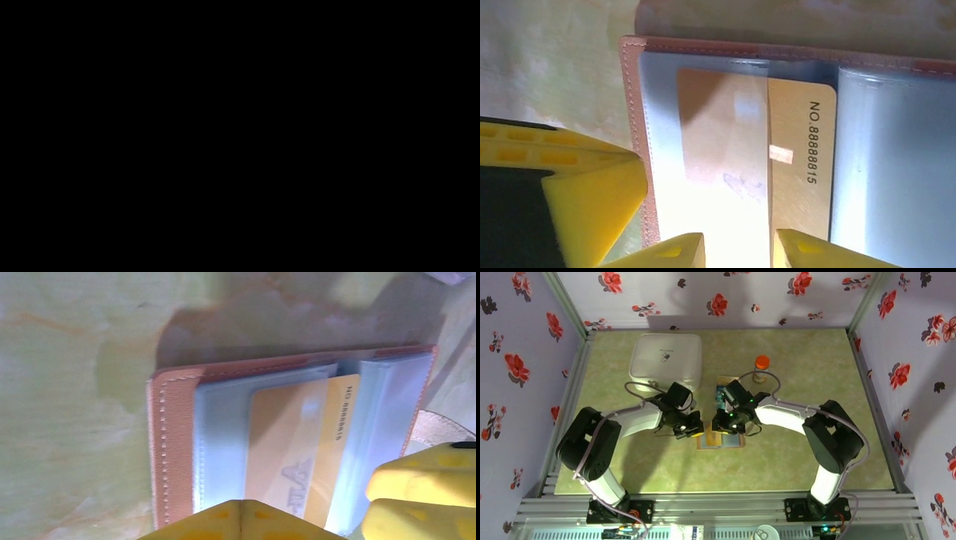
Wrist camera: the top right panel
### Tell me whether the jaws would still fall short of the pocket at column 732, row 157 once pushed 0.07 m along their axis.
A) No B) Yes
A

